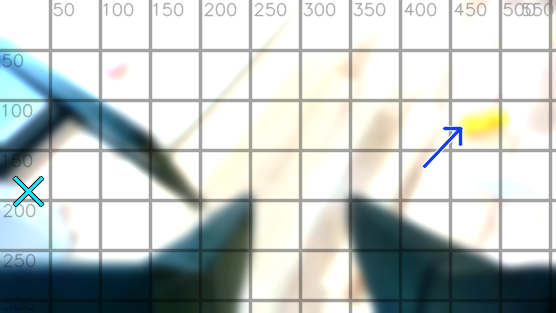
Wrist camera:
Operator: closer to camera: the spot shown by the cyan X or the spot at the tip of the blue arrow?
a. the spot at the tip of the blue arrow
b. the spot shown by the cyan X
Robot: b.
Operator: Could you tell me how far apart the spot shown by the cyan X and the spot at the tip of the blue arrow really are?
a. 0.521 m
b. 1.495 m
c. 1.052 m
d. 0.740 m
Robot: a.
